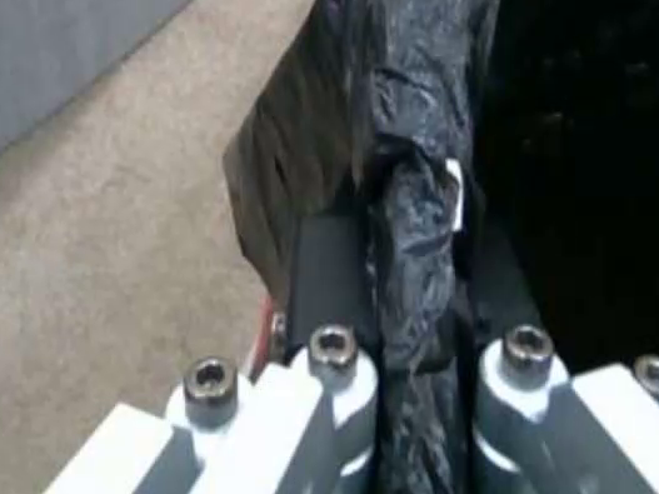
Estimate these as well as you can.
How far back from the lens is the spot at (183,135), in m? The camera is 0.579 m from the spot at (183,135).
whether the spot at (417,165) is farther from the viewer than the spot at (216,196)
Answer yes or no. no
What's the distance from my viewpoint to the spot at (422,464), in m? That's 0.087 m.
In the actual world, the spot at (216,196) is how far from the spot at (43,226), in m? approx 0.146 m
